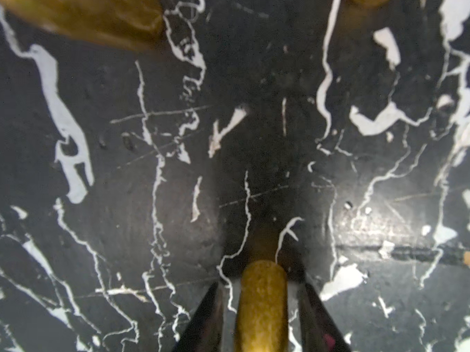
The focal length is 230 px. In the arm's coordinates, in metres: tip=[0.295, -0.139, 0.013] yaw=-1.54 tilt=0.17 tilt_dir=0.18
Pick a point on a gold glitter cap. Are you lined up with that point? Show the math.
Gold glitter cap: pixel (262, 319)
Going straight down, the gripper lands at: (264, 296)
Offset right in the picture ≈ -0.001 m
Offset up in the picture ≈ 0.008 m (measured parallel to the ground, though from here the point appears below the landing spot)
Picture right, in the arm's axes = (cos(yaw), sin(yaw)) = (cos(-1.54), sin(-1.54)) = (0.031, -1.000)
Picture up, in the arm's axes = (-sin(yaw), cos(yaw)) = (1.000, 0.031)
Move = offset right × picture right + offset up × picture up = -0.001 × (0.031, -1.000) + 0.008 × (1.000, 0.031) = (0.008, 0.001) m
Target = tip + move = (0.295, -0.139) + (0.008, 0.001) = (0.303, -0.138) m
Distance to move = √(0.008² + 0.001²) = 0.008 m
Lined up (within 0.02 m)? 0.008 < 0.02, so yes
